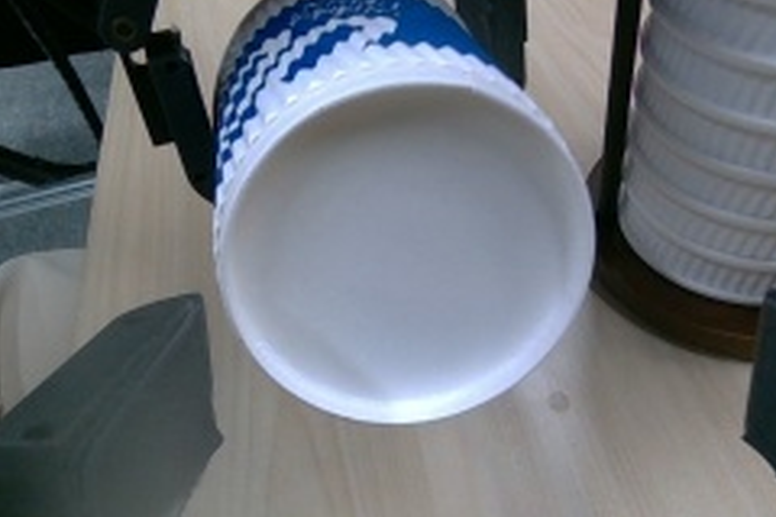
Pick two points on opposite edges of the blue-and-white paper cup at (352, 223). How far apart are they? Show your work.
Physical span ≈ 5.3 cm
Endpoints: (237, 328), (508, 84)
Span in the image = sqrt((508 - 237)^2 + (328 - 84)^2) = 365 px
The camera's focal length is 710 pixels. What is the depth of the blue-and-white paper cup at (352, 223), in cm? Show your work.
Distance from the camera = focal length * physical span / span in the image = 710 * 5.3 / 365 = 10.3 cm
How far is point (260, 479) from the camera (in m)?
0.201
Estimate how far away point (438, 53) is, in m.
0.104
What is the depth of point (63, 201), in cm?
133.3
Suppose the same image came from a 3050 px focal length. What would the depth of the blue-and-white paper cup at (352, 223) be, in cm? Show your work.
Distance from the camera = focal length * physical span / span in the image = 3050 * 5.3 / 365 = 44.3 cm
